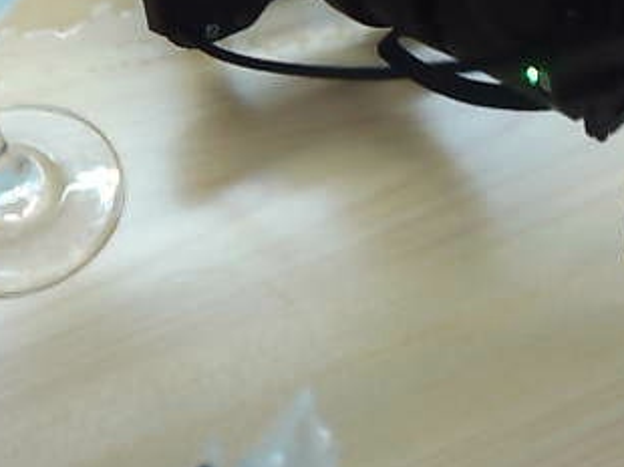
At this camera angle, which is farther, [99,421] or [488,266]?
[488,266]

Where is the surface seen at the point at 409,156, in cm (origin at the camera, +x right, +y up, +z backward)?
(3.6, 2.8, -33.2)

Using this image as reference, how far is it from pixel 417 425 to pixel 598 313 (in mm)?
73

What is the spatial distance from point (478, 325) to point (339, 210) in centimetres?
6.1

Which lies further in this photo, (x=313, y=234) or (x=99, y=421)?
(x=313, y=234)

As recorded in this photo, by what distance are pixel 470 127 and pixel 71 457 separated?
0.178m

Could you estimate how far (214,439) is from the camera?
11.11 inches

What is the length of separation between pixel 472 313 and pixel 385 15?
102 millimetres

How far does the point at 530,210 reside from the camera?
0.324 meters

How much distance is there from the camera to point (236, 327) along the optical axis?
0.980ft

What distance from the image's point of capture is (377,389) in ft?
0.957

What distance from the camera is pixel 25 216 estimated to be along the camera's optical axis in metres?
0.309

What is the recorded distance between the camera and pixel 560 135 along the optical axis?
1.116 ft

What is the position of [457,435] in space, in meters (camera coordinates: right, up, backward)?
(0.044, -0.061, -0.287)

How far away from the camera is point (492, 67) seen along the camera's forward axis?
9.73 inches

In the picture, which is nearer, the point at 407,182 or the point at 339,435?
the point at 339,435

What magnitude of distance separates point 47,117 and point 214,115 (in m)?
0.061

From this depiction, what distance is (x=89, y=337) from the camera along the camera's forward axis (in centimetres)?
29.5

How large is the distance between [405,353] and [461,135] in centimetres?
8.8

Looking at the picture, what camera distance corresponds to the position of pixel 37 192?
311mm

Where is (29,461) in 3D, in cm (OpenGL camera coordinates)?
(-8.3, -6.6, -27.7)
